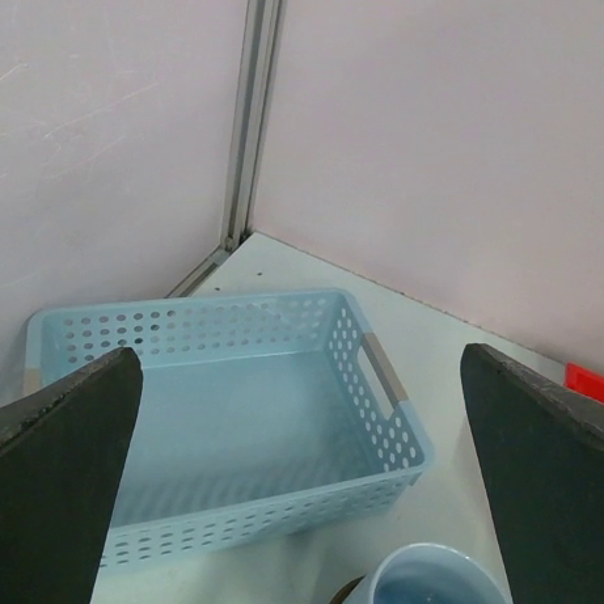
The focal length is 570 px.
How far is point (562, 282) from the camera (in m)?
0.636
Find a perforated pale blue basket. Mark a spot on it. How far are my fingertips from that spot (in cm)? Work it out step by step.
Where the fingertips would meet: pixel (299, 362), depth ≈ 14.9 cm
Perforated pale blue basket: pixel (271, 452), depth ≈ 51.2 cm
Ahead = object depth - fingertip depth = 51.2 - 14.9 = 36.3 cm
Right of the fingertips ≈ -2.9 cm
Down from the fingertips ≈ 12.8 cm
Total distance = √(ahead² + right² + down²) = √(36.3² + (-2.9)² + 12.8²) = 38.6 cm
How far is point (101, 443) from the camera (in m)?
0.122
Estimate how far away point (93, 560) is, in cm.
11.8
